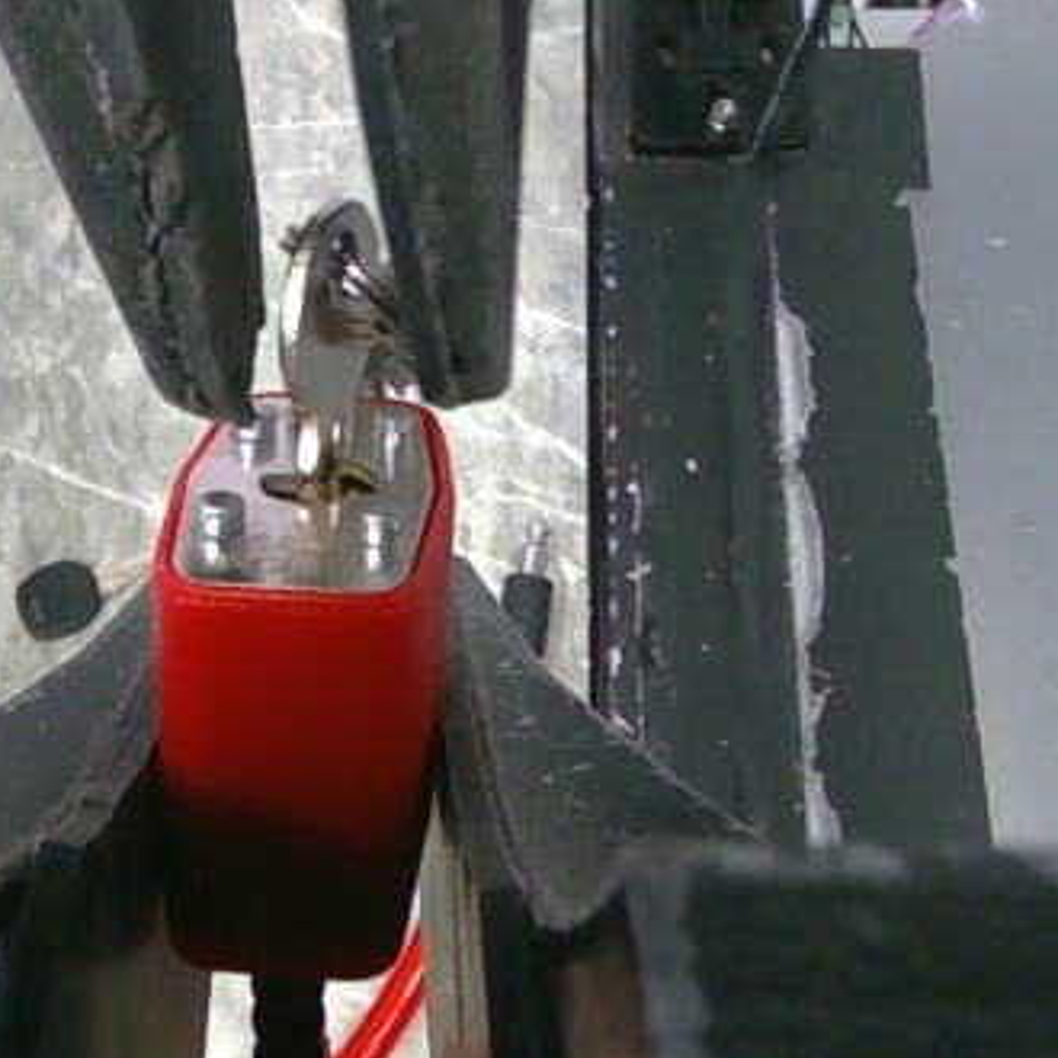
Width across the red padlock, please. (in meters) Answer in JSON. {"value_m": 0.018}
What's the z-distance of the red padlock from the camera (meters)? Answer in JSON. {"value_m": 0.086}
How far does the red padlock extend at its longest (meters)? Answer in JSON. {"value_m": 0.037}
